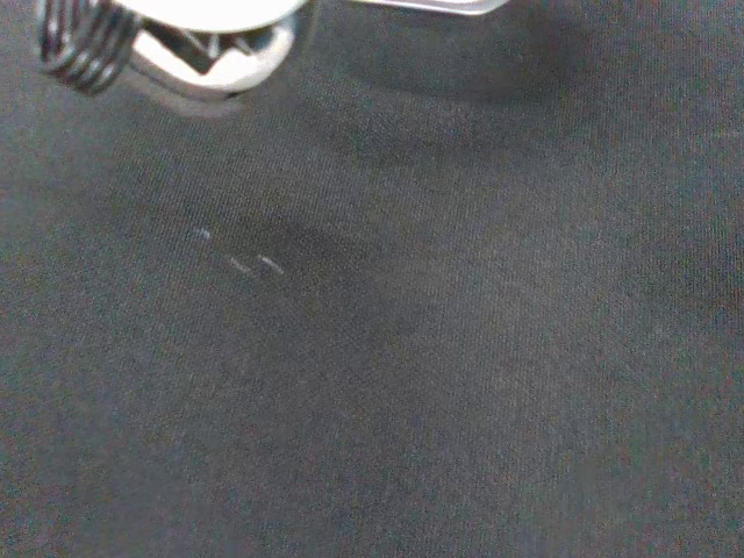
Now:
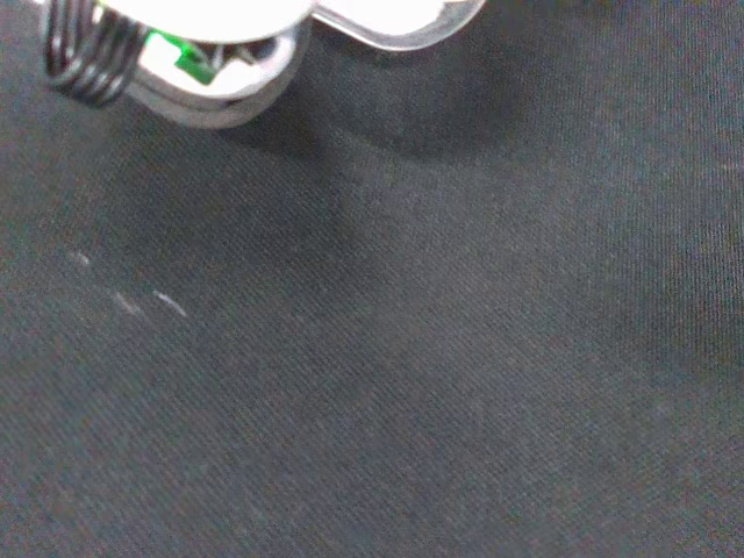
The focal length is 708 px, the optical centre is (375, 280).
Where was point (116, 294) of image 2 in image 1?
[231, 259]
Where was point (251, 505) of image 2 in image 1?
[340, 408]
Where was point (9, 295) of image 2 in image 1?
[154, 262]
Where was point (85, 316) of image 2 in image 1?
[210, 276]
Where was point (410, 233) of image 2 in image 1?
[453, 202]
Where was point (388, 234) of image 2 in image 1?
[435, 204]
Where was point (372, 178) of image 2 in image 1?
[421, 160]
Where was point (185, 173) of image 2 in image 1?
[275, 165]
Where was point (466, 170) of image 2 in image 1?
[497, 150]
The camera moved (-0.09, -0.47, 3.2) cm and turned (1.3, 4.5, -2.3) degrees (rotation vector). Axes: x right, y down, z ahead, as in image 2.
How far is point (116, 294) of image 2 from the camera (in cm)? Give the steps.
In image 1: (231, 259)
Lens distortion: small
Without the rotation = (231, 259) rotated by (-1.3, -4.5, 2.3) degrees = (173, 268)
Parallax in x = 173 - 116 = 57 px
Pixels from centre = 173 - 375 = -202 px
Depth = (focal length * move right - pixels from centre * move ahead) / parallax = (708 * (-0.09) - (-202) * 3.2) / 57 = (-63.72 - (-646.4)) / 57 = 582.68 / 57 = 10.2 cm
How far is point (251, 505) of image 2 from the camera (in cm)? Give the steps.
In image 1: (340, 408)
Lens distortion: small
Without the rotation = (340, 408) rotated by (-1.3, -4.5, 2.3) degrees = (278, 423)
Parallax in y = 423 - 505 = -82 px
Pixels from centre = 423 - 280 = 143 px
Depth = (focal length * move down - pixels from centre * move ahead) / parallax = (708 * (-0.47) - 143 * 3.2) / (-82) = (-332.76 - 457.6) / (-82) = -790.36 / (-82) = 9.6 cm
